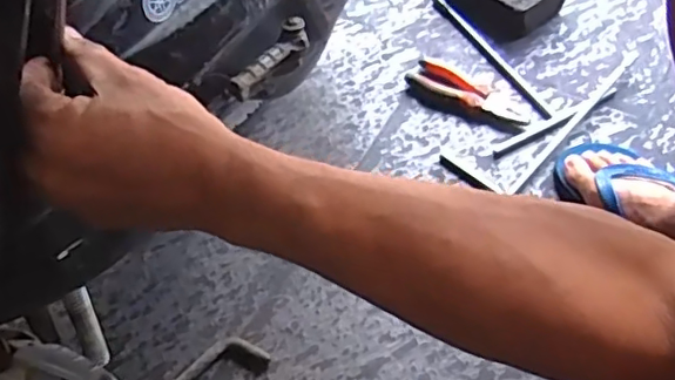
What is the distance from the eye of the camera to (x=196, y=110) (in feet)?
1.15

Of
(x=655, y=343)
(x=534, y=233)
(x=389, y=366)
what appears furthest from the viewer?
(x=389, y=366)

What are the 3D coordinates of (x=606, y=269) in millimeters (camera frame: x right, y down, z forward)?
(125, 37, 299)

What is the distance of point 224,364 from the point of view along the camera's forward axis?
0.69 m

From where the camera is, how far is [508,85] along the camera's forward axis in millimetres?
870

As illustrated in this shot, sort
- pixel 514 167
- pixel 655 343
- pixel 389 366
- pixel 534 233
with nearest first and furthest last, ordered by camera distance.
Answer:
pixel 655 343 < pixel 534 233 < pixel 389 366 < pixel 514 167

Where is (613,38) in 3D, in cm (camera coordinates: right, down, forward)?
(38.7, -21.4, 90.3)

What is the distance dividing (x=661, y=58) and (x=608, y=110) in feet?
0.42

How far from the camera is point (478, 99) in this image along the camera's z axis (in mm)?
835

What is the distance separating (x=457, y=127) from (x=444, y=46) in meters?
0.15

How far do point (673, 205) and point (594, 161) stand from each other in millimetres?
131

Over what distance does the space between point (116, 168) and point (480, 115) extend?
593mm

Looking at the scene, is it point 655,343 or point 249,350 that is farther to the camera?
point 249,350

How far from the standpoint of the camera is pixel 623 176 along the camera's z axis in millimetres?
719

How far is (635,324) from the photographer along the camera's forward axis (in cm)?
28.5

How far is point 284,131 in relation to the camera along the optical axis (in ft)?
2.83

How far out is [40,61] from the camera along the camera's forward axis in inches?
14.09

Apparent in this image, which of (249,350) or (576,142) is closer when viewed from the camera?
(249,350)

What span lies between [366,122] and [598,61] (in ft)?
1.08

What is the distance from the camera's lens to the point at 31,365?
361mm

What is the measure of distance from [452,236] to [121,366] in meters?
0.51

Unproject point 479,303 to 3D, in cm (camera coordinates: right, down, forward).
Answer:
(6.7, 5.3, 30.6)

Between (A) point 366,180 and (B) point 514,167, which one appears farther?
(B) point 514,167
